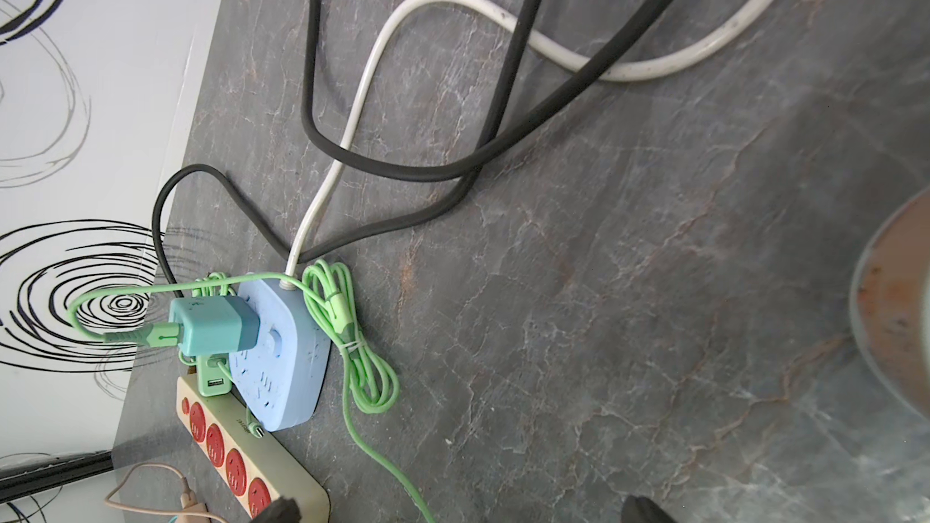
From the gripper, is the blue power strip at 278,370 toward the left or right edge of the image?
left

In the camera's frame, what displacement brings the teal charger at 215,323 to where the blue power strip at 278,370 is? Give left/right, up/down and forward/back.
right 3.8 cm, then down 3.1 cm, then forward 1.0 cm

